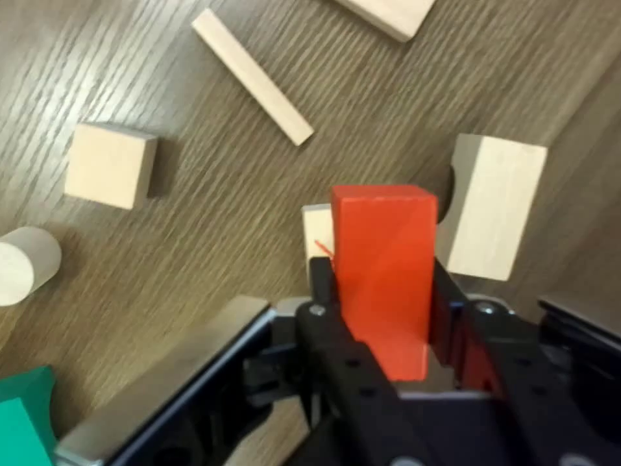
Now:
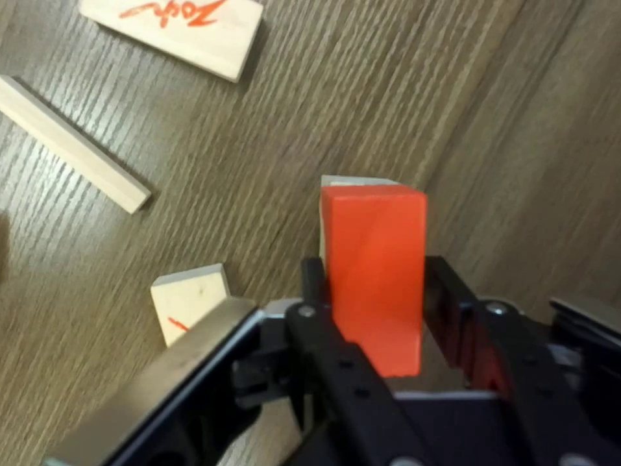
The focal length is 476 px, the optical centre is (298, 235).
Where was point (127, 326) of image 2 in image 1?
[269, 246]
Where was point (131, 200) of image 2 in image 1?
[298, 134]
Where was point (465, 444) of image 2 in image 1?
on the gripper
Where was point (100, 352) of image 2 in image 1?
[241, 266]
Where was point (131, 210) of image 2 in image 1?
[298, 143]
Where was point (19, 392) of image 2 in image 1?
[166, 293]
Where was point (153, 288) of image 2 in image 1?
[305, 212]
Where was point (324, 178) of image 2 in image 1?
[460, 136]
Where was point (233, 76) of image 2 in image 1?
[410, 35]
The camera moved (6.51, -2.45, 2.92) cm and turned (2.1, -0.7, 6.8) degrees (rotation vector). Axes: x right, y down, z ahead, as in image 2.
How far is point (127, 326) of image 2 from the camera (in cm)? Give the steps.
Same point in image 1: (269, 246)
Lens distortion: small
With the camera's turn undone = (269, 246) rotated by (-2.1, 0.7, -6.8) degrees = (277, 266)
Parallax in x = 277 − 127 = 150 px
Pixels from centre = 277 − 298 = -21 px
Depth = (focal length × move right − pixels from centre × move ahead) ÷ parallax = (476 × 6.51 − (-21) × 2.92) ÷ 150 = (3098.76 − (-61.32)) ÷ 150 = 3160.08 ÷ 150 = 21.1 cm
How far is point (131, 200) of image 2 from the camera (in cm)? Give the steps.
Same point in image 1: (298, 134)
Lens distortion: small
With the camera's turn undone = (298, 134) rotated by (-2.1, 0.7, -6.8) degrees = (293, 152)
Parallax in x = 293 − 131 = 162 px
Pixels from centre = 293 − 298 = -5 px
Depth = (focal length × move right − pixels from centre × move ahead) ÷ parallax = (476 × 6.51 − (-5) × 2.92) ÷ 162 = (3098.76 − (-14.6)) ÷ 162 = 3113.36 ÷ 162 = 19.2 cm
